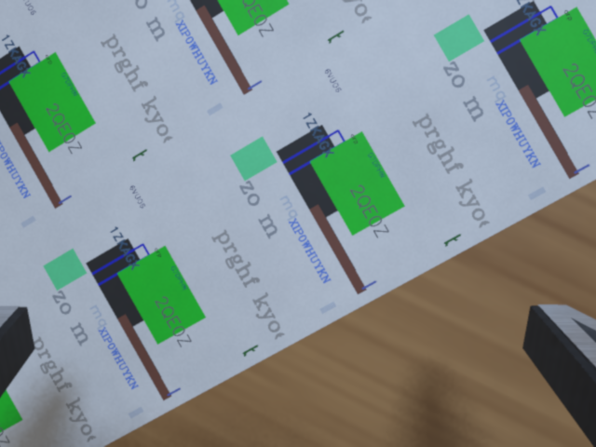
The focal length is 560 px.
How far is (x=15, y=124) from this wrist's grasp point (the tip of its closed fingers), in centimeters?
11.0

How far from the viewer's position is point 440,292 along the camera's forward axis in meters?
0.156

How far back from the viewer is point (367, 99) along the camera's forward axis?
0.155 m

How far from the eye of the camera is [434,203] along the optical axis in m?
0.155

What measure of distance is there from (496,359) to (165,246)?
3.87 inches

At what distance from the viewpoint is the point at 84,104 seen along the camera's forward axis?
0.159m

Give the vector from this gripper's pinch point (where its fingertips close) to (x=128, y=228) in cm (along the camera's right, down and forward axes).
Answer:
(-4.5, -1.7, 5.8)

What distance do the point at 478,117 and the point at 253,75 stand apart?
6.3cm

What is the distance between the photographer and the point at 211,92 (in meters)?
0.157

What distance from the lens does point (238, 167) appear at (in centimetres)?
15.8

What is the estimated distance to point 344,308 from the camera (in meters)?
0.158

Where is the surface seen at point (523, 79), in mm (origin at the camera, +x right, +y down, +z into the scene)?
(61, -39, 153)

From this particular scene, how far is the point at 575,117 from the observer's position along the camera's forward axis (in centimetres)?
15.2

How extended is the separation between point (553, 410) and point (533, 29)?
0.340 feet

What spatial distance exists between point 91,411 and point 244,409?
0.046 metres

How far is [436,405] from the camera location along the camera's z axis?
0.518 feet

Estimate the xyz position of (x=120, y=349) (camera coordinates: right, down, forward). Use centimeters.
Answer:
(-5.2, 3.7, 16.2)

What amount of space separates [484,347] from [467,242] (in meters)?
0.030

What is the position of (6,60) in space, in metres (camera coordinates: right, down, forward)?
(-0.085, -0.048, 0.160)

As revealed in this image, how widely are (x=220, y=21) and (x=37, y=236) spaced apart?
0.082m
